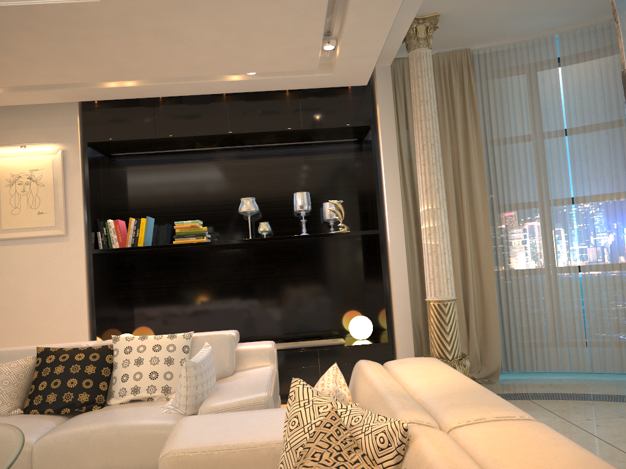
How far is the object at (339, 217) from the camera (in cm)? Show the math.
Edges: (334, 200), (342, 232)
True span ~ 29.1 cm
Span in pixels = sqrt((342 - 334)**2 + (232 - 200)**2) = 33 px
Focal length ~ 540 px
Distance = focal length * true span / span in pixels = 540 * 29.1 / 33 = 476.2 cm
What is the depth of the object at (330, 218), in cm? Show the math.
Edges: (326, 202), (332, 232)
True span ~ 29.0 cm
Span in pixels = sqrt((332 - 326)**2 + (232 - 202)**2) = 31 px
Distance = focal length * true span / span in pixels = 540 * 29.0 / 31 = 505.2 cm
